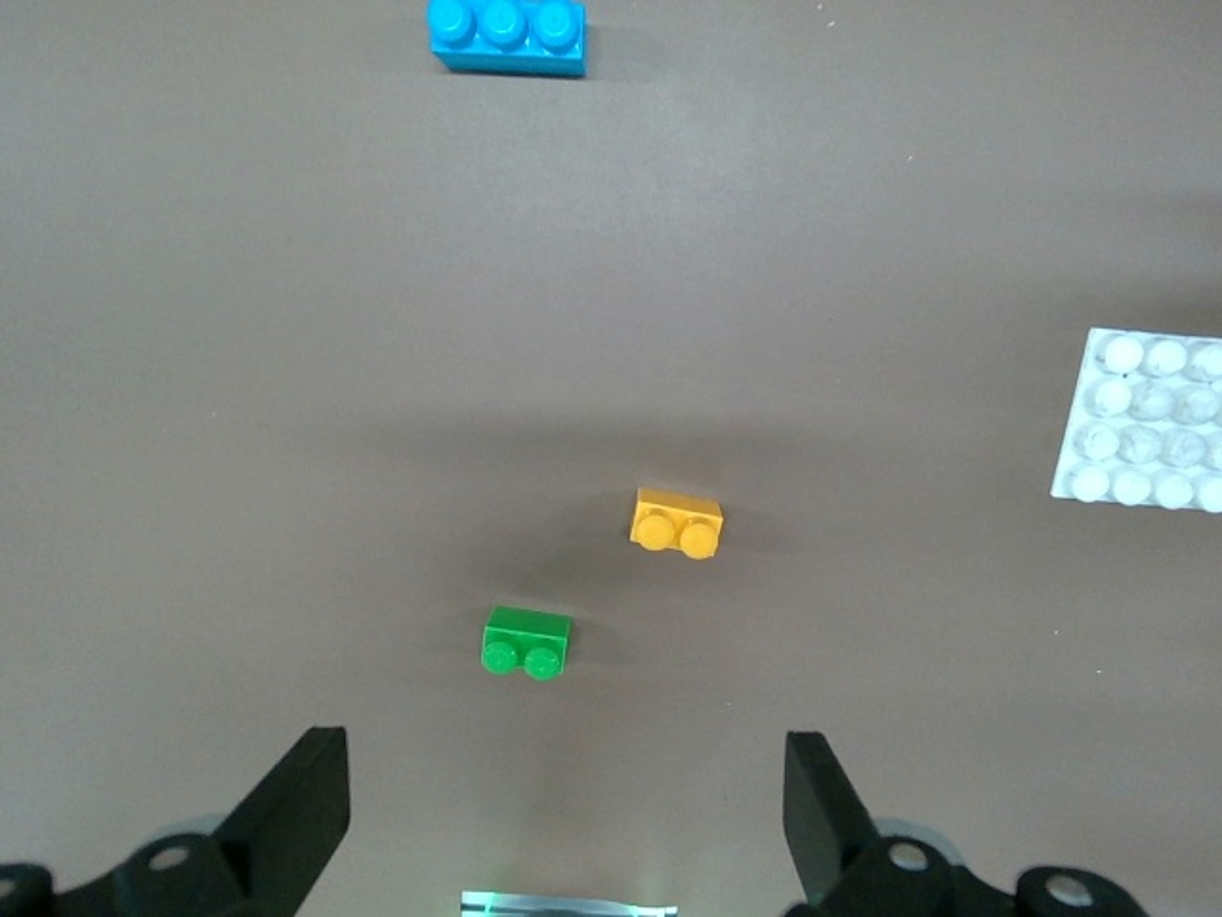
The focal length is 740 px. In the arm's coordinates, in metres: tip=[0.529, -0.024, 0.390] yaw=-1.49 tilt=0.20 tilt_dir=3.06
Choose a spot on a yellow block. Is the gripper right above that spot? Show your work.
Yellow block: pixel (669, 520)
Where the gripper would land: (618, 400)
Offset right in the image: about 0.035 m
Offset up in the image: about -0.077 m
Image right, in the arm's axes = (cos(yaw), sin(yaw)) = (cos(-1.49), sin(-1.49)) = (0.081, -0.997)
Image up, in the arm's axes = (-sin(yaw), cos(yaw)) = (0.997, 0.081)
Move = offset right * image right + offset up * image up = 0.035 * (0.081, -0.997) + (-0.077) * (0.997, 0.081) = (-0.074, -0.041) m
Target = tip + move = (0.529, -0.024) + (-0.074, -0.041) = (0.455, -0.065) m
Distance to move = sqrt((-0.074)^2 + (-0.041)^2) = 0.085 m
Lined up (within 0.02 m)? 0.085 >= 0.02, so no
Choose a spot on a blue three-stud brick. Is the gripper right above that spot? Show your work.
Blue three-stud brick: pixel (493, 37)
Where the gripper would land: (618, 400)
Offset right in the image: about -0.069 m
Offset up in the image: about 0.232 m
Image right, in the arm's axes = (cos(yaw), sin(yaw)) = (cos(-1.49), sin(-1.49)) = (0.081, -0.997)
Image up, in the arm's axes = (-sin(yaw), cos(yaw)) = (0.997, 0.081)
Move = offset right * image right + offset up * image up = -0.069 * (0.081, -0.997) + 0.232 * (0.997, 0.081) = (0.226, 0.088) m
Target = tip + move = (0.529, -0.024) + (0.226, 0.088) = (0.755, 0.064) m
Distance to move = sqrt(0.226^2 + 0.088^2) = 0.243 m
Lined up (within 0.02 m)? 0.243 >= 0.02, so no
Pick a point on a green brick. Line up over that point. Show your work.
Green brick: pixel (524, 639)
Where the gripper would land: (618, 400)
Offset right in the image: about -0.074 m
Offset up in the image: about -0.171 m
Image right, in the arm's axes = (cos(yaw), sin(yaw)) = (cos(-1.49), sin(-1.49)) = (0.081, -0.997)
Image up, in the arm's axes = (-sin(yaw), cos(yaw)) = (0.997, 0.081)
Move = offset right * image right + offset up * image up = -0.074 * (0.081, -0.997) + (-0.171) * (0.997, 0.081) = (-0.176, 0.060) m
Target = tip + move = (0.529, -0.024) + (-0.176, 0.060) = (0.353, 0.036) m
Distance to move = sqrt((-0.176)^2 + 0.060^2) = 0.186 m
Lined up to begin with (within 0.02 m)? 0.186 >= 0.02, so no
